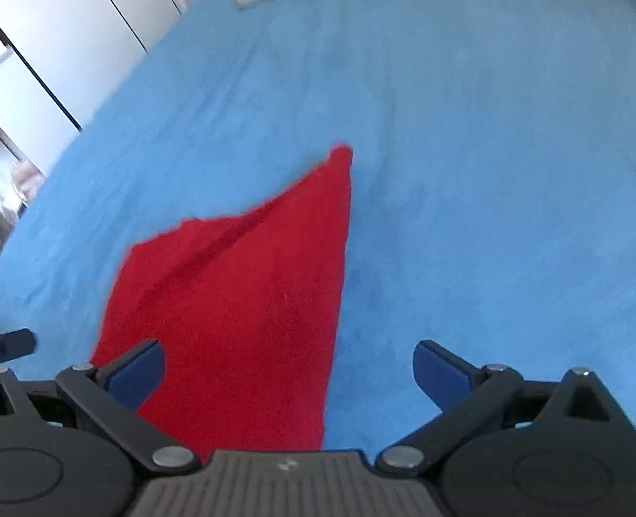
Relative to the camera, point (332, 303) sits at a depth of 28.0 cm.
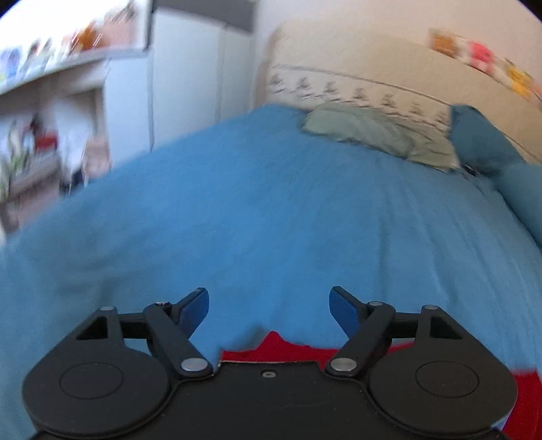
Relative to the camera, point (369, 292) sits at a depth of 27.6 cm.
